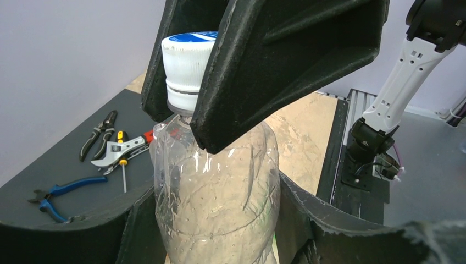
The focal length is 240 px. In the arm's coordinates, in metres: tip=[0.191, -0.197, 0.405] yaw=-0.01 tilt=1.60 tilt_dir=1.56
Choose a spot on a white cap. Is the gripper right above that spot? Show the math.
White cap: at (187, 48)
Where the gripper would land: (224, 172)
Offset right in the picture ≈ -0.006 m
Offset up in the picture ≈ -0.017 m (measured in the arm's xy plane; from this camera angle, the point appears above the landing spot)
Picture right, in the arm's axes = (cos(yaw), sin(yaw)) = (cos(-0.01), sin(-0.01)) = (1.000, -0.010)
Picture up, in the arm's axes = (-sin(yaw), cos(yaw)) = (0.010, 1.000)
Move = offset right * picture right + offset up * picture up = -0.006 * (1.000, -0.010) + (-0.017) * (0.010, 1.000) = (-0.006, -0.017) m
New position = tip + move = (0.191, -0.197) + (-0.006, -0.017) = (0.185, -0.214) m
Length of the move = sqrt((-0.006)^2 + (-0.017)^2) = 0.018 m
Lined up (within 0.02 m)? 0.018 < 0.02, so yes
